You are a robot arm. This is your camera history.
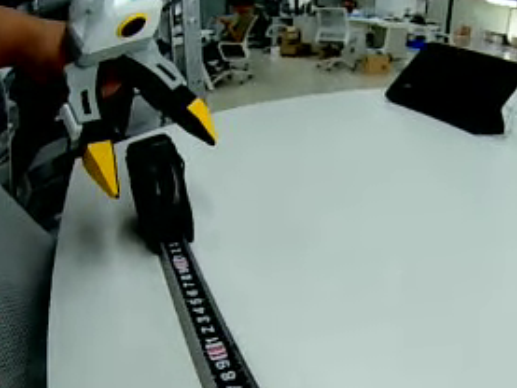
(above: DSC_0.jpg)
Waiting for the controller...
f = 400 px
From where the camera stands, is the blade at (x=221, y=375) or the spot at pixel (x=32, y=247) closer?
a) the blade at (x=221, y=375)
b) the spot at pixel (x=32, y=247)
a)
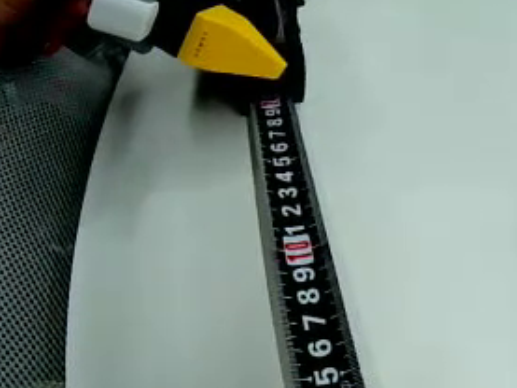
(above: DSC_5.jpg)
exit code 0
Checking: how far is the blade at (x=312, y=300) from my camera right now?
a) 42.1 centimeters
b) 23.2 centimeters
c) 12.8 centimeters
c)
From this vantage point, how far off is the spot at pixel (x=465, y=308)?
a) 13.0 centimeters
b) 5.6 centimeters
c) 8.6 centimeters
a)
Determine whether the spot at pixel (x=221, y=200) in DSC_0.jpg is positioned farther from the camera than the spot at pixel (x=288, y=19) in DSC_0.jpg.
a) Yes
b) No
b)
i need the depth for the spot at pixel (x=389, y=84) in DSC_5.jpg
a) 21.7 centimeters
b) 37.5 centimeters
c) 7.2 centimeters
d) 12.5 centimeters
a)
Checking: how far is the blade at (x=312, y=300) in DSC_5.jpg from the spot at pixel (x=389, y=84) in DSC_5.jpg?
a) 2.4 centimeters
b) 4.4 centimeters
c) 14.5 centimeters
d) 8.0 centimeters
c)
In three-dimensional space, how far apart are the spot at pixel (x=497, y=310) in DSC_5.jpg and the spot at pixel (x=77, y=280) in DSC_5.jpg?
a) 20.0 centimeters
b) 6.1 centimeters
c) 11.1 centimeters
a)
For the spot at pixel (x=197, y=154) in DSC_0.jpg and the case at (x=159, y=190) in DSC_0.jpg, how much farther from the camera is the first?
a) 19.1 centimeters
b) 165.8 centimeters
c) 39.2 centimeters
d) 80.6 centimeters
a)
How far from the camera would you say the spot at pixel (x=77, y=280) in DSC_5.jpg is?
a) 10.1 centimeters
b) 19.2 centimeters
b)
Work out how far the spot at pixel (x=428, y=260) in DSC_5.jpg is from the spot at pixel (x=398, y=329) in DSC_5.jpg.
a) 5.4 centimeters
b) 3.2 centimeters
b)
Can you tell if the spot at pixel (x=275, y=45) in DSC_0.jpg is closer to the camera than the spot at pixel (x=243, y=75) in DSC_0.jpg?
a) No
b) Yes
a)
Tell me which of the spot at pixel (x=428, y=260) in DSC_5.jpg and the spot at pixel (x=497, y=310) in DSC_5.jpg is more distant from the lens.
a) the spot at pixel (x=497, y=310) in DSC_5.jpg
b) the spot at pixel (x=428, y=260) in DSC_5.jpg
b)
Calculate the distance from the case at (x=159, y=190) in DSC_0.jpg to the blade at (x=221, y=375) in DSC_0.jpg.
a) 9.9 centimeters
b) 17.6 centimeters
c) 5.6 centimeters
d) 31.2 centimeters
b)
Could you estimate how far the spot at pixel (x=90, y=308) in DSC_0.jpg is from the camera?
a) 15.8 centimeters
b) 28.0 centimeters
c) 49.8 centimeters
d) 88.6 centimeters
b)
